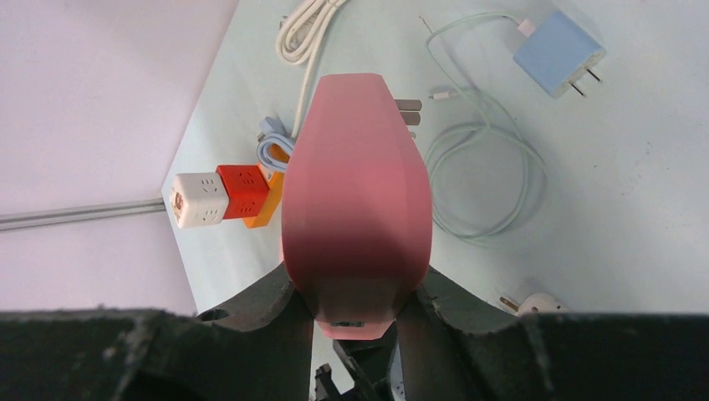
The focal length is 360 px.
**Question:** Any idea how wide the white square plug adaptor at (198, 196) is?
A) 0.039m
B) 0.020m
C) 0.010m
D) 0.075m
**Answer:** D

